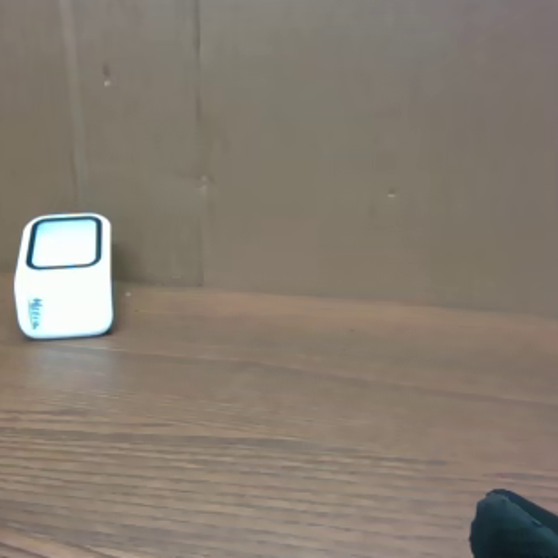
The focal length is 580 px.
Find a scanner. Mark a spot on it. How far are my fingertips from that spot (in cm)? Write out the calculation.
Where the fingertips would meet: pixel (197, 516), depth ≈ 9.5 cm
Scanner: pixel (66, 279), depth ≈ 53.3 cm
Ahead = object depth - fingertip depth = 53.3 - 9.5 = 43.8 cm
Right of the fingertips ≈ -12.2 cm
Down from the fingertips ≈ -6.0 cm
Straight-line distance = sqrt(ahead^2 + right^2 + down^2) = sqrt(43.8^2 + (-12.2)^2 + (-6.0)^2) = 45.9 cm
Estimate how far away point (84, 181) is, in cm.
65.1
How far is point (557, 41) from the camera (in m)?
0.477
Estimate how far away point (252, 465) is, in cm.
38.5
